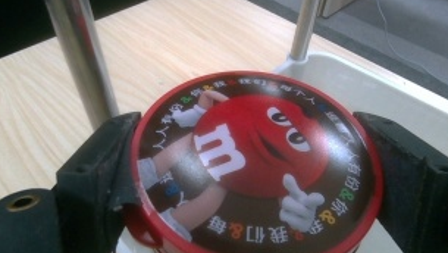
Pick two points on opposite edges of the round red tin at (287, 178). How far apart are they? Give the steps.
Real size ≈ 6.1 cm
Opposite edges: (134, 178), (381, 178)
Size in pixels = 381 − 134 = 247 px
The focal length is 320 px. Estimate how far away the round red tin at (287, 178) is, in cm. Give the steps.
Distance = focal length × real size / size in pixels = 320 × 6.1 / 247 = 7.9 cm
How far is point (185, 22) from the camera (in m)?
0.418
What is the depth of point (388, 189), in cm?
8.1
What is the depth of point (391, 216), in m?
0.080
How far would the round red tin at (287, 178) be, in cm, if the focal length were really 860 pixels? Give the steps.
Distance = focal length × real size / size in pixels = 860 × 6.1 / 247 = 21.2 cm
